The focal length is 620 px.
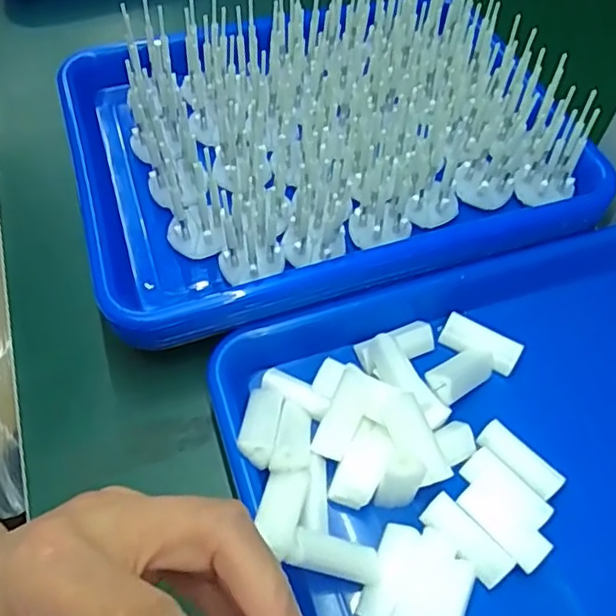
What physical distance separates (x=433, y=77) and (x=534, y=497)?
291 millimetres

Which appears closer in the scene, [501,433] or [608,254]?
[501,433]

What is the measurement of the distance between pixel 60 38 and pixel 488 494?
1.735ft

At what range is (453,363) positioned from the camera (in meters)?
0.365

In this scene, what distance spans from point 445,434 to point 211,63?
299 millimetres

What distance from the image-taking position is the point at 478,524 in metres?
0.312

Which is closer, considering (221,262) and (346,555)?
(346,555)

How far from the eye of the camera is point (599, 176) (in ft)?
1.308

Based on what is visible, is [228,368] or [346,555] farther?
[228,368]

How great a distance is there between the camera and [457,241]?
0.377m

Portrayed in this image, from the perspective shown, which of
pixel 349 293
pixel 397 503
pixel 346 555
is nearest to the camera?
pixel 346 555

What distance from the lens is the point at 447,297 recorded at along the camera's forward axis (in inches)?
15.22

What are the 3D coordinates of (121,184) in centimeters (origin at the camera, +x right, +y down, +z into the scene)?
(-12.8, -8.5, 42.0)

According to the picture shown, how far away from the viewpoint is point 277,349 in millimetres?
367

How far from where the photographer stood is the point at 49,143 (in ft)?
1.699

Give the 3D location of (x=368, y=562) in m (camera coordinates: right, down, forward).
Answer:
(0.029, 0.120, 0.303)

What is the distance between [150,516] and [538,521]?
0.213 metres

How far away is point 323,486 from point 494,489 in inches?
3.45

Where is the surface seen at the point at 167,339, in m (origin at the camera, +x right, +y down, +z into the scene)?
(-0.079, 0.018, 0.349)

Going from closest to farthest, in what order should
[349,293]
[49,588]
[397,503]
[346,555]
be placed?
[49,588]
[346,555]
[397,503]
[349,293]

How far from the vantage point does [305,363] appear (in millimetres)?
376

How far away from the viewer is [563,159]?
0.401 m

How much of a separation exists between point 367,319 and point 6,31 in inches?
17.92
